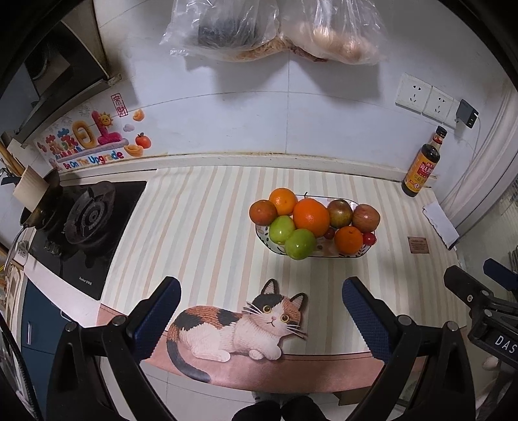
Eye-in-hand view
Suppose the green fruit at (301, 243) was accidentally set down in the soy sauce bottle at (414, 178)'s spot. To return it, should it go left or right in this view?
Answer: Left
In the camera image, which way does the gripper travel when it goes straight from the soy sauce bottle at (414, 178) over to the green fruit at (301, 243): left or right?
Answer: Left
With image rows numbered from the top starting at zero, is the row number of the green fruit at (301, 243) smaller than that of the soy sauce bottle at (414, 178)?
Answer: No
